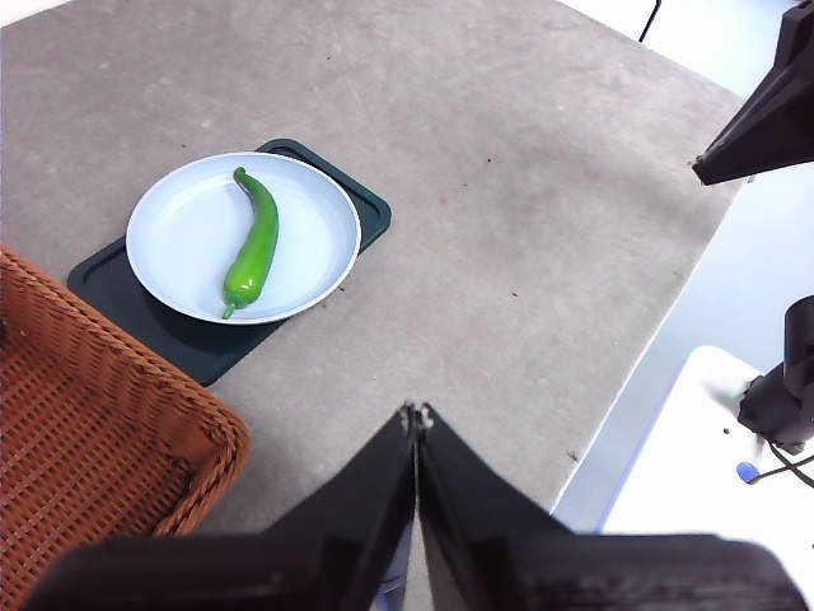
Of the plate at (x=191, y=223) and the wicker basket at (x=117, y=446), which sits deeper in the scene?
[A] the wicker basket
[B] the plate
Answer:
B
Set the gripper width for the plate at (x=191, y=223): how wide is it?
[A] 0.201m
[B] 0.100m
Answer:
A
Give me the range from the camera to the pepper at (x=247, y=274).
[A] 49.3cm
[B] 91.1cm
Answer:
A
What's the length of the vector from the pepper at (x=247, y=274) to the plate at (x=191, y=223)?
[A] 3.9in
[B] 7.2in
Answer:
A
